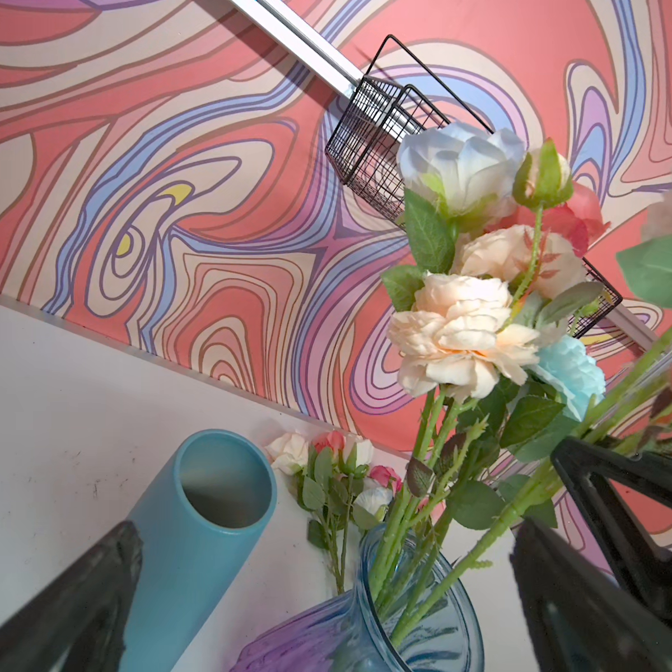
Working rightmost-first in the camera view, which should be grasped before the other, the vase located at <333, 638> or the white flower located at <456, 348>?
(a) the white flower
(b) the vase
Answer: a
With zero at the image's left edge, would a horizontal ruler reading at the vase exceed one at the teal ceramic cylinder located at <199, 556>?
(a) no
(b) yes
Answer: b
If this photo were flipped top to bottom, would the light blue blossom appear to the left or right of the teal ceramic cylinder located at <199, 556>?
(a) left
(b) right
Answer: b
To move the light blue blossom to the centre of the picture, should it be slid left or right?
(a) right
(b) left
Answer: b
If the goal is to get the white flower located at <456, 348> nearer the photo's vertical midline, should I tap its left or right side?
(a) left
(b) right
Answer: b
